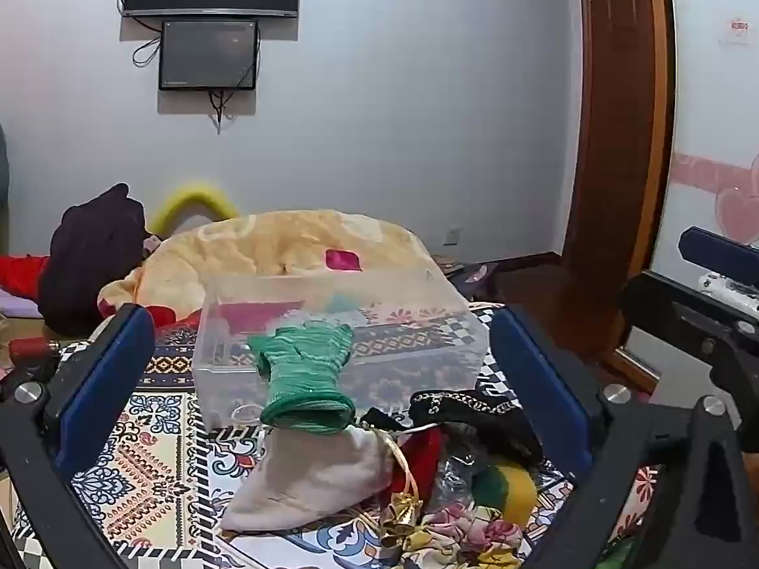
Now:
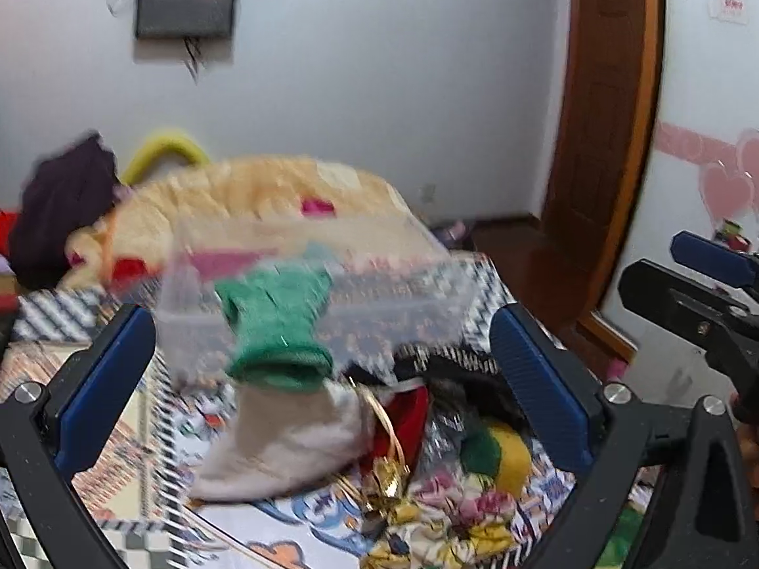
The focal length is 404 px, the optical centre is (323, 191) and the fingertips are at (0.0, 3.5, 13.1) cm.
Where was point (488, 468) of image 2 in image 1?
[496, 501]
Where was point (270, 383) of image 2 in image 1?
[298, 427]
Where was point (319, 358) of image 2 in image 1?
[342, 405]
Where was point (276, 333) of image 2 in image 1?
[303, 383]
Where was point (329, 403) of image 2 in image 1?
[351, 445]
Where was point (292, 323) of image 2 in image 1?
[318, 374]
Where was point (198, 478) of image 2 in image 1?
[230, 511]
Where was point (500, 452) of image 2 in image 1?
[507, 486]
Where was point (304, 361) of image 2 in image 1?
[329, 408]
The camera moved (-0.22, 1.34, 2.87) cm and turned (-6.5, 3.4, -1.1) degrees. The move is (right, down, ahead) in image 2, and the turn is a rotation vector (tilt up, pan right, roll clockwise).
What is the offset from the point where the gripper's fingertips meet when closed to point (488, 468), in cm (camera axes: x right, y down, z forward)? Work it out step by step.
In image 1: (496, 501)
Lens distortion: too large to triangulate
Depth by eye: about 18.5 cm
Right of the camera: about 9.9 cm
Down from the camera: about 16.6 cm
Offset = (right, down, depth) - fingertips = (9.9, 16.6, 18.5) - (0.0, 3.5, 13.1) = (9.9, 13.1, 5.4) cm
Between the fingers? no
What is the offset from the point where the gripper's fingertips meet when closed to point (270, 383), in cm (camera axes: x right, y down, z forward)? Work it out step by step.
In image 1: (298, 427)
Lens distortion: too large to triangulate
Depth by eye: about 20.1 cm
Right of the camera: about -2.9 cm
Down from the camera: about 10.4 cm
Offset = (right, down, depth) - fingertips = (-2.9, 10.4, 20.1) - (0.0, 3.5, 13.1) = (-2.9, 6.9, 7.0) cm
Between the fingers? no
